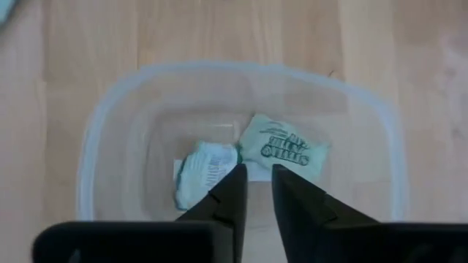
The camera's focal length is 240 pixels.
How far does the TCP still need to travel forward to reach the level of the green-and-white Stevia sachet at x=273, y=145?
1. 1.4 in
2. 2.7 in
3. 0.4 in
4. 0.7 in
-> 1
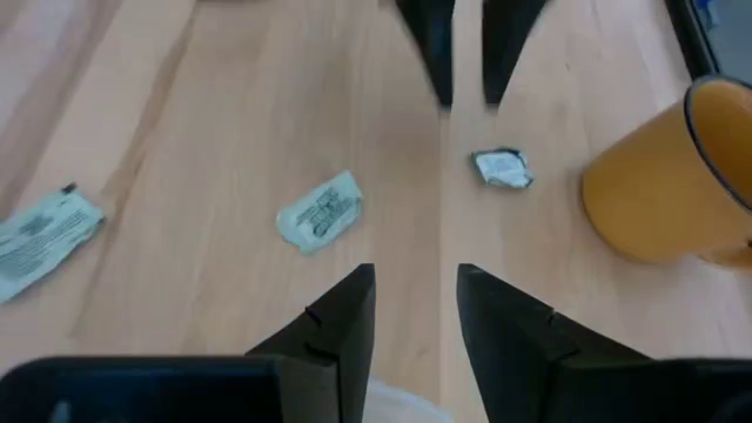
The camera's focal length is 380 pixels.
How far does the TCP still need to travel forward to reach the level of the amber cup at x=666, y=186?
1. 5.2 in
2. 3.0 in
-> 1
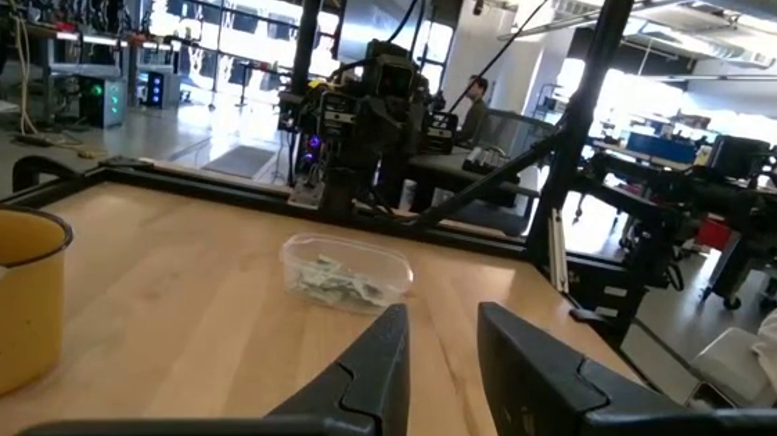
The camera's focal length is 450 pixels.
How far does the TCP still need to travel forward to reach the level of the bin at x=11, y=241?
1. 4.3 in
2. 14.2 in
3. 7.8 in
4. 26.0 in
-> 3
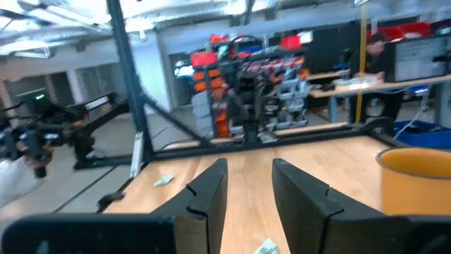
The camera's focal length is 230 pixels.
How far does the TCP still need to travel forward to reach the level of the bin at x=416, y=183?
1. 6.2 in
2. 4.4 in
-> 1
